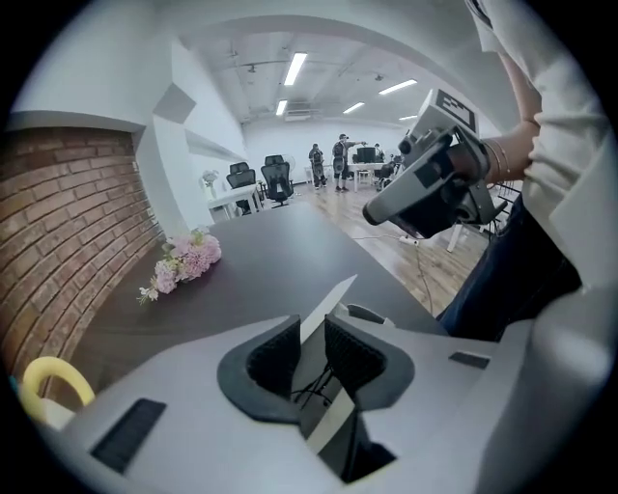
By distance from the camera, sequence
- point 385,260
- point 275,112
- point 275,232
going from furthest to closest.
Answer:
point 275,112, point 385,260, point 275,232

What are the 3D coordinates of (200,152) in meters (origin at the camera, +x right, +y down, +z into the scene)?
(-1.414, -1.198, 1.428)

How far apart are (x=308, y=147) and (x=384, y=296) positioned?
561.0 centimetres

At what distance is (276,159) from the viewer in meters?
2.315

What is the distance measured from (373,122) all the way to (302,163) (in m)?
3.318

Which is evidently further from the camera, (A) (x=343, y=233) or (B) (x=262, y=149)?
(B) (x=262, y=149)

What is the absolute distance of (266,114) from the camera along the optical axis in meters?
3.792

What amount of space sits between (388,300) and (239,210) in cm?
313.8

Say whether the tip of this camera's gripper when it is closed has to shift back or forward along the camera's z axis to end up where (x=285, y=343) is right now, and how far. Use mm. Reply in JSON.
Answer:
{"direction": "back", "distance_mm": 30}

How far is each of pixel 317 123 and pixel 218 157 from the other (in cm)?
392.4

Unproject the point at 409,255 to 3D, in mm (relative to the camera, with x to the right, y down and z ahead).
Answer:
(1069, 105, 1383)

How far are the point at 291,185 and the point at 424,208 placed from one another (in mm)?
3004

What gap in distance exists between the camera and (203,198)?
1.039 m

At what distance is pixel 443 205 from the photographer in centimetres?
12.2

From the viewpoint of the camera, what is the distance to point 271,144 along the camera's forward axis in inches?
170.95

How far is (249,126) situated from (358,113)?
389.7 centimetres

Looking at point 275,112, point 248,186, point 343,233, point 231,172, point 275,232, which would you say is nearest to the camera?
point 343,233

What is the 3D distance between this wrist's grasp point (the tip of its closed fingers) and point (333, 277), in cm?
13.0

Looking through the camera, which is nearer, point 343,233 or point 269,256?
point 269,256

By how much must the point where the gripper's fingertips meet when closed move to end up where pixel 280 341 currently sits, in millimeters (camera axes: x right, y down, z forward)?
(-26, 4, -33)

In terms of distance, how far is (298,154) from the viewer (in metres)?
4.612

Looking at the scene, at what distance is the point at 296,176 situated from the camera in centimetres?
488.6

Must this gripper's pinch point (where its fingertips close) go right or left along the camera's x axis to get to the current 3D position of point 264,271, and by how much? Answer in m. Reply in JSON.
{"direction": "left", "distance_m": 0.096}

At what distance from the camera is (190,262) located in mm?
251

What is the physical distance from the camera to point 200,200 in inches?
38.83

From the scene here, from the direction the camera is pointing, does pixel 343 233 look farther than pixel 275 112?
No

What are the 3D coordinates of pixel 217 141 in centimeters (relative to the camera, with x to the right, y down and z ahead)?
(-139.3, -157.8, 170.5)
